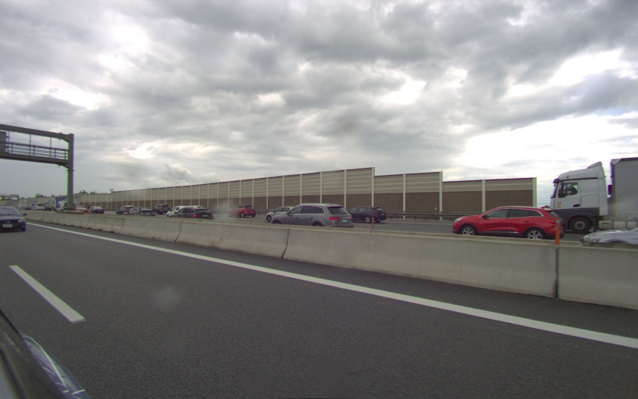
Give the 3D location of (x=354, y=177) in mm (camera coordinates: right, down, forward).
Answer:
(4998, -2531, 40806)

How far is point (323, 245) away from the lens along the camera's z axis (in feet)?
26.9

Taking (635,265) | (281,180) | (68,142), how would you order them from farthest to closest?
1. (281,180)
2. (68,142)
3. (635,265)

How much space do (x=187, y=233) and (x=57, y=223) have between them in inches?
800

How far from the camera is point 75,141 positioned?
3298cm

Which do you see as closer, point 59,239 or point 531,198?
point 59,239

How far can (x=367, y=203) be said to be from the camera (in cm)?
3923

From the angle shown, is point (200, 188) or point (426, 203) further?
point (200, 188)

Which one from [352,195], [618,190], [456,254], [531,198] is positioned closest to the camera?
[456,254]

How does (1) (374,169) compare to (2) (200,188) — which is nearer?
(1) (374,169)

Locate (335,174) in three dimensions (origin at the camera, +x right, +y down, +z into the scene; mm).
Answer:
(2797, -2972, 42772)

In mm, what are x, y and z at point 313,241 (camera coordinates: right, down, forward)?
(-12, 1057, 8448)

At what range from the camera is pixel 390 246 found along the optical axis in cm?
703

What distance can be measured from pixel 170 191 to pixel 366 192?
2236 inches

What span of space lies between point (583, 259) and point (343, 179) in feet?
122

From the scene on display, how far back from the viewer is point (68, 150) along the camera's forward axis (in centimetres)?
3255

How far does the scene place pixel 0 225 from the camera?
66.7 ft

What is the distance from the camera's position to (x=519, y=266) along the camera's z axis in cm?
551

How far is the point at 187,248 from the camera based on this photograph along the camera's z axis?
11736 millimetres

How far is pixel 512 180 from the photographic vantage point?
29.5 meters

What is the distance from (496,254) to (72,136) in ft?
127

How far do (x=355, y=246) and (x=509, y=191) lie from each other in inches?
1087

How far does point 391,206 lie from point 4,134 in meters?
37.3
